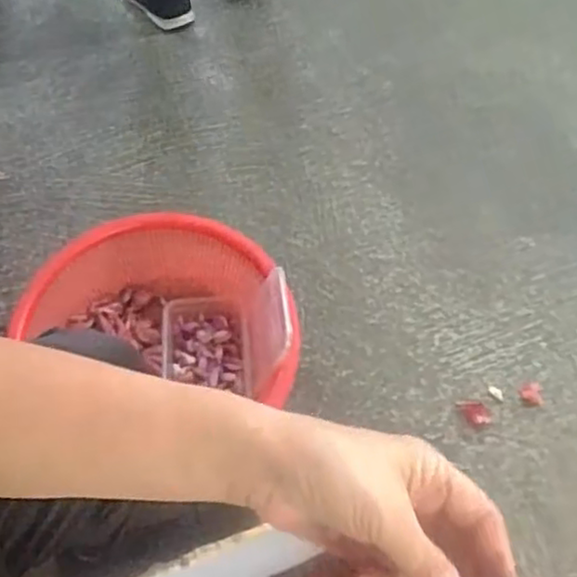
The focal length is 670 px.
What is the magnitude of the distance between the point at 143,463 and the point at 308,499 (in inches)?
3.30

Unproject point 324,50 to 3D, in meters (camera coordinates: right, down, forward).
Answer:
(0.071, -0.464, 1.254)

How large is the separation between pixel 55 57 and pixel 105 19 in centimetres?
13.6

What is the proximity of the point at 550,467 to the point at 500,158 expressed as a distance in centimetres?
51.0

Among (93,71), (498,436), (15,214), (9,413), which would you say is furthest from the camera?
(93,71)

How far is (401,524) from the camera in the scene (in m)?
0.34

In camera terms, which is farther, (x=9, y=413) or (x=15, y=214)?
(x=15, y=214)

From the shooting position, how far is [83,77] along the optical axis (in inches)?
46.53

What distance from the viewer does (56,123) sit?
3.678 feet

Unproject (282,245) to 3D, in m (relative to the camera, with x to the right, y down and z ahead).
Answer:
(-0.010, -0.069, 1.031)

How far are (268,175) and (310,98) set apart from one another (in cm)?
19.7

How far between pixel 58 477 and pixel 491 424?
0.67m

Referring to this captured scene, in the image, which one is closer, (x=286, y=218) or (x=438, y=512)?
(x=438, y=512)

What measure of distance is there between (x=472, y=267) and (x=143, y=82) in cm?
65.9

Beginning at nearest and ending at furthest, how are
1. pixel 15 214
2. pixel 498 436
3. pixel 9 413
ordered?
pixel 9 413 < pixel 498 436 < pixel 15 214

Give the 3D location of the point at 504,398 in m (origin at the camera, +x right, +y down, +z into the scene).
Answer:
(0.280, 0.138, 0.921)

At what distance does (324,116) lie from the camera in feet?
3.81

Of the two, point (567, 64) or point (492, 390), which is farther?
point (567, 64)

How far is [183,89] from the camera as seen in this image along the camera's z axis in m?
1.17

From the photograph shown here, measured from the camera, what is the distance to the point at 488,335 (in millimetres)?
964

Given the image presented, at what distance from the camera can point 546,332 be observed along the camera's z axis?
0.97 m

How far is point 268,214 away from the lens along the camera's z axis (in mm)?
1053

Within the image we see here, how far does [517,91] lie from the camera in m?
1.19
